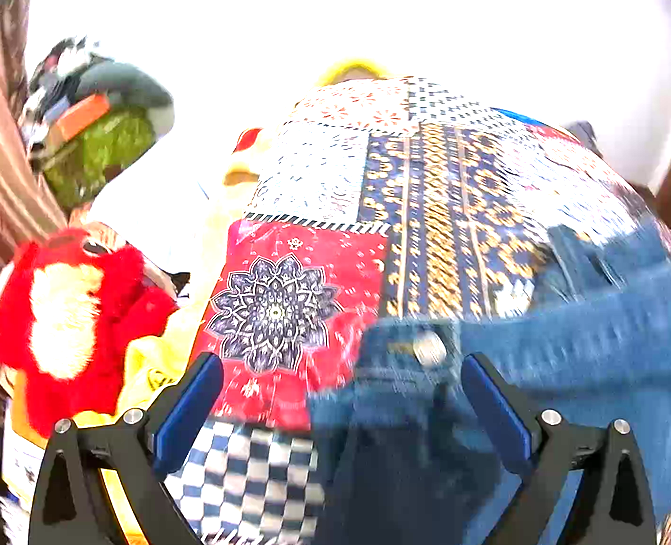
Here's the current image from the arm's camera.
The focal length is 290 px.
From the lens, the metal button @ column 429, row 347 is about 153 mm away.
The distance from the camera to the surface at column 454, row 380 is 147 mm.
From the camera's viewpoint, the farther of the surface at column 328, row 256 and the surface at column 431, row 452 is the surface at column 328, row 256.
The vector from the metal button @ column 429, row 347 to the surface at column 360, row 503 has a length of 108 mm.
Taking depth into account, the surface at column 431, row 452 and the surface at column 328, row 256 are 201 mm apart.
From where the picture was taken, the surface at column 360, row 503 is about 136 mm away.
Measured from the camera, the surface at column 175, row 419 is 68 mm away.
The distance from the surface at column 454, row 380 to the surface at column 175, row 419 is 139 mm.
